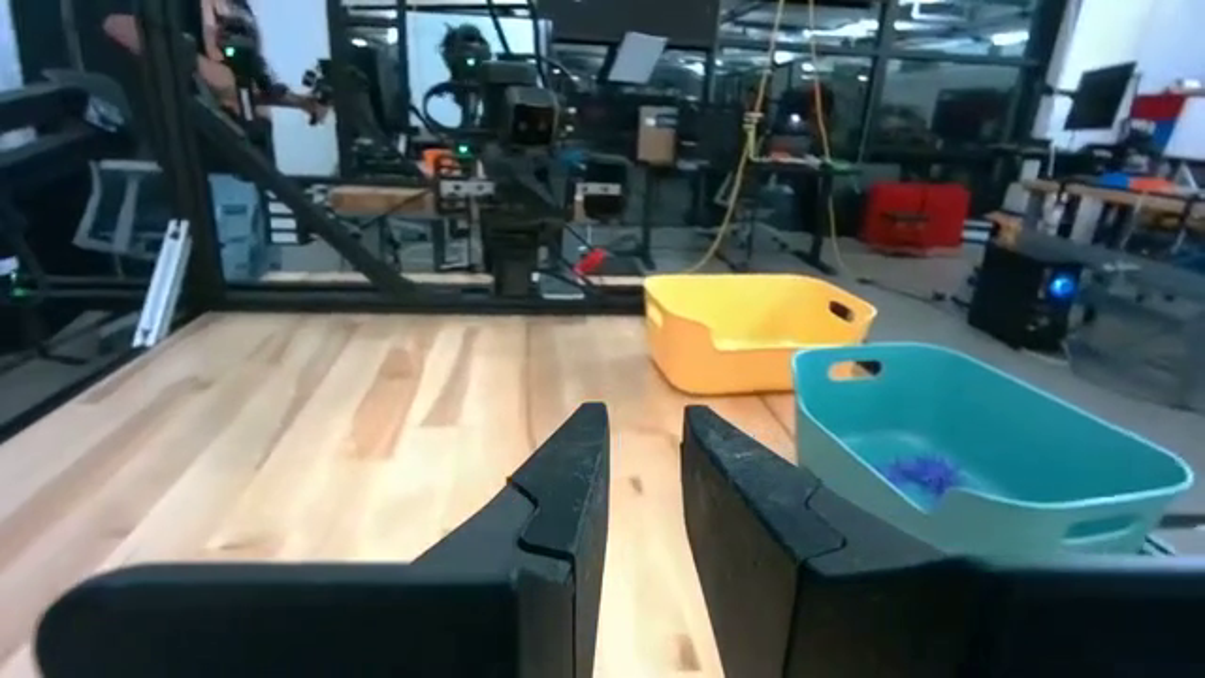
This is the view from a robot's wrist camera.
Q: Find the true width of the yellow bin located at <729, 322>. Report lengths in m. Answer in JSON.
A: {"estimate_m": 0.207}
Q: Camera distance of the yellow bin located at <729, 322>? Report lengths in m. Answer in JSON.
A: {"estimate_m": 0.668}
